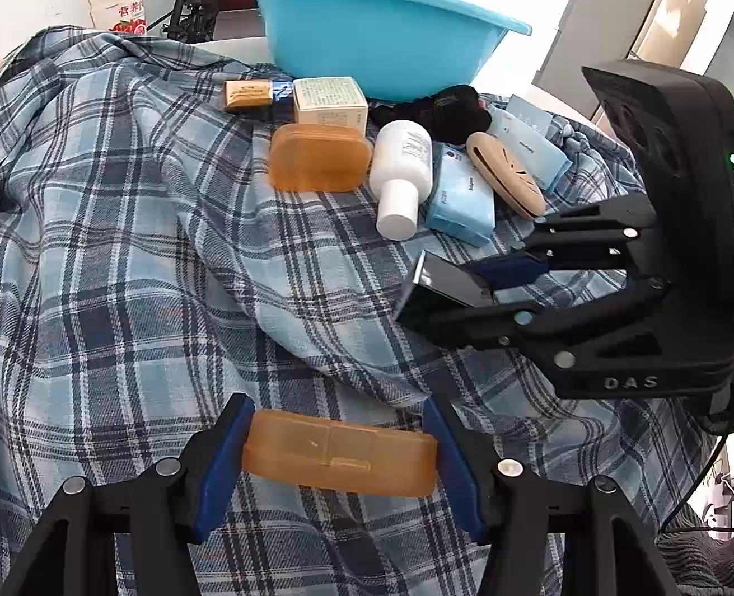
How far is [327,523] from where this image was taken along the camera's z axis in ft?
0.352

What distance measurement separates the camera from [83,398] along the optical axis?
4.07 inches

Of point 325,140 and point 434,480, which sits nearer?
point 434,480

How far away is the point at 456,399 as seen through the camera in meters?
0.160

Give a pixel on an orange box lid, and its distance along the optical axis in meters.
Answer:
[340, 459], 0.085 meters

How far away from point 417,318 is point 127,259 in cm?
14.0

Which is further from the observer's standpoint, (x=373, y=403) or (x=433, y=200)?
(x=433, y=200)

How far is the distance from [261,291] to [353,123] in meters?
0.120

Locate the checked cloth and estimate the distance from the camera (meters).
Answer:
(88, 268), 0.120 meters

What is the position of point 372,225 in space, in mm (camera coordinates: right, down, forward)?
(3, -44, 207)

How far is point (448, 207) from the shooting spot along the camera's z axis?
0.200 metres

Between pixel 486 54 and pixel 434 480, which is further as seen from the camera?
pixel 486 54

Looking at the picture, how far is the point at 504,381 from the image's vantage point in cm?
17.0

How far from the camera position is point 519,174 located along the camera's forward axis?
0.245 metres

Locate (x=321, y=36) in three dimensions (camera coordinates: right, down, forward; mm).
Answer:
(-32, -214, 218)

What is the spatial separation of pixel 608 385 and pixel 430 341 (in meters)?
0.088

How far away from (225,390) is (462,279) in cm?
11.6

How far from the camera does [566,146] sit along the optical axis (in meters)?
0.312

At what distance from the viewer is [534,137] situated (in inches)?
9.96
